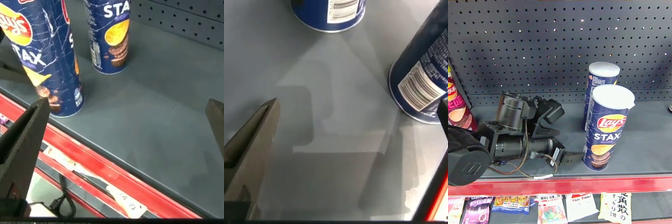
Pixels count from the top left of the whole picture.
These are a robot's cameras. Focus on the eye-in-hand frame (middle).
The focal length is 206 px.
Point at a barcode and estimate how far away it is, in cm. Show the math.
Pixel: (418, 92)
Opposite edges: (407, 74), (431, 102)
Apparent span = √((431 − 407)² + (102 − 74)²) = 37 px
Physical span ≈ 2.3 cm
Distance = focal length × physical span ÷ apparent span = 206 × 2.3 ÷ 37 = 12.8 cm
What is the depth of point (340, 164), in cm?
13.9
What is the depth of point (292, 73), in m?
0.16
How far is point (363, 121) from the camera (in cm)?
15.1
